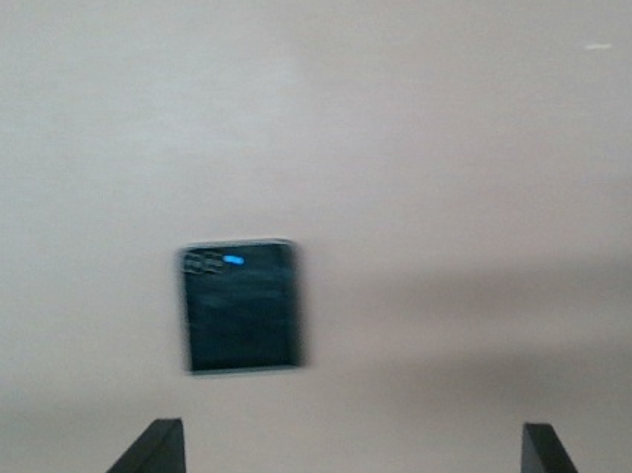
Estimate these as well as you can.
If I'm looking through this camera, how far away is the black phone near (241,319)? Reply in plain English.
Maybe 369 mm.
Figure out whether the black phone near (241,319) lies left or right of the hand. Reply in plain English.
I'm going with left.
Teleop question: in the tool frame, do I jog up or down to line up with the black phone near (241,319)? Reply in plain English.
The gripper should go down.
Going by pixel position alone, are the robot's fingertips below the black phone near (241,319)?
Yes.
